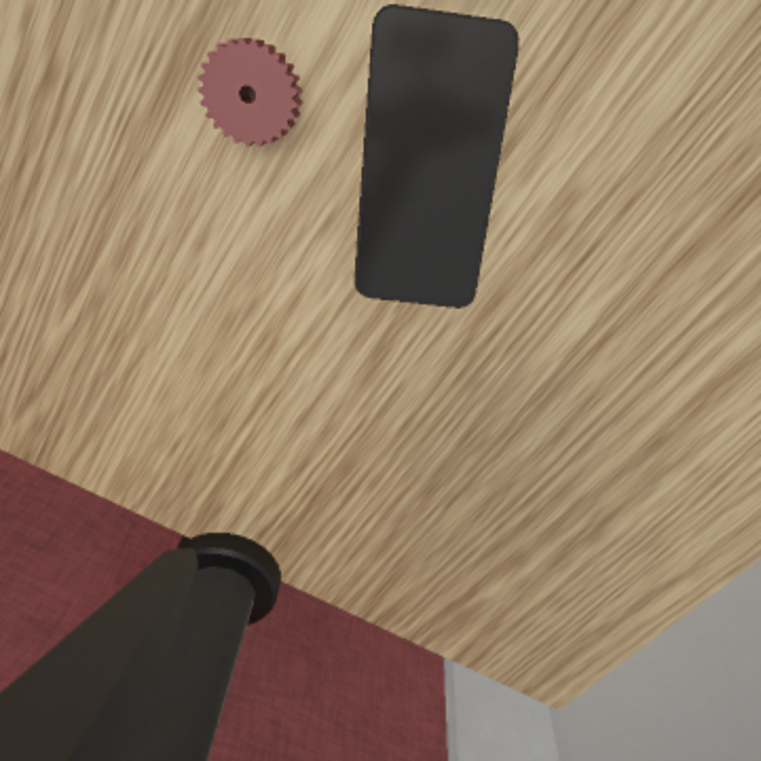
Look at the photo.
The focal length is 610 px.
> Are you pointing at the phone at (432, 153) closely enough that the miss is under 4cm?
yep
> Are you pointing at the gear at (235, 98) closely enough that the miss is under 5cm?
nope
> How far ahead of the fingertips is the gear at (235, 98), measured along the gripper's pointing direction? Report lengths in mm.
274mm from the fingertips.
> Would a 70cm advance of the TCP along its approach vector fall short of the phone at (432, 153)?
nope
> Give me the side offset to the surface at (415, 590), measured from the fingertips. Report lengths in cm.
From here, 1.6cm to the left.
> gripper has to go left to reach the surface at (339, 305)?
yep
